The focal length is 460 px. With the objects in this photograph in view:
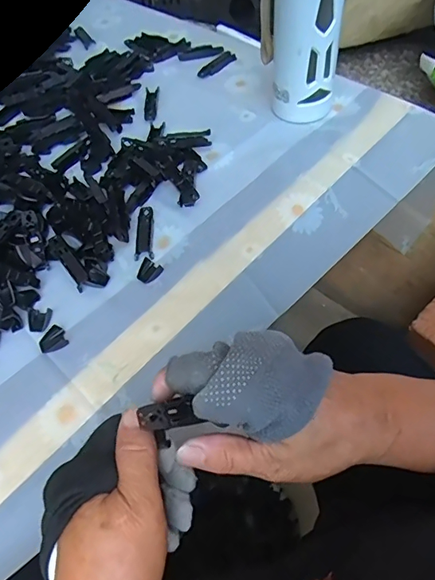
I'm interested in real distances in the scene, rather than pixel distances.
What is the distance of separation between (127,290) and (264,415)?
0.227 metres

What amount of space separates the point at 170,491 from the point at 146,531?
0.050 meters

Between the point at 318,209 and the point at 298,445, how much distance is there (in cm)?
28.8

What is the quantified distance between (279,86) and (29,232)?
1.047ft

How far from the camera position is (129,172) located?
50.4 cm

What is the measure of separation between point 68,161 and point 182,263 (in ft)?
0.681

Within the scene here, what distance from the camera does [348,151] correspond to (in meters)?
0.509

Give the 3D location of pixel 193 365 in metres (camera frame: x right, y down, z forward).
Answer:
(-0.014, 0.043, 0.262)

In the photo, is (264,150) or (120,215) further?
(264,150)

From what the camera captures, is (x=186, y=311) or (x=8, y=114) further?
(x=8, y=114)

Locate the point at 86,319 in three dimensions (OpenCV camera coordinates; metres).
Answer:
(-0.117, 0.027, 0.413)

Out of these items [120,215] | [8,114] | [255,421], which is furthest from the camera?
[8,114]

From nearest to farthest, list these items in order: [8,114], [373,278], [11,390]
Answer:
[11,390] → [8,114] → [373,278]

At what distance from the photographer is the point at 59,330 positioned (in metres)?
0.406

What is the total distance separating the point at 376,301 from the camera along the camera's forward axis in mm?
923

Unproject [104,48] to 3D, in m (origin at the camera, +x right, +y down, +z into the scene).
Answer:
(-0.168, -0.360, 0.688)

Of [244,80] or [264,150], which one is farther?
[244,80]

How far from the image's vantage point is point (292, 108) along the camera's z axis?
54.1 cm

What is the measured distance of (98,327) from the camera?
1.342 feet

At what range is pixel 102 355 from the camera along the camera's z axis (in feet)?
1.293

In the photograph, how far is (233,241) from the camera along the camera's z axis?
457mm

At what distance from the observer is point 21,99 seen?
0.593m

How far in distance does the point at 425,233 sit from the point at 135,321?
0.527 metres
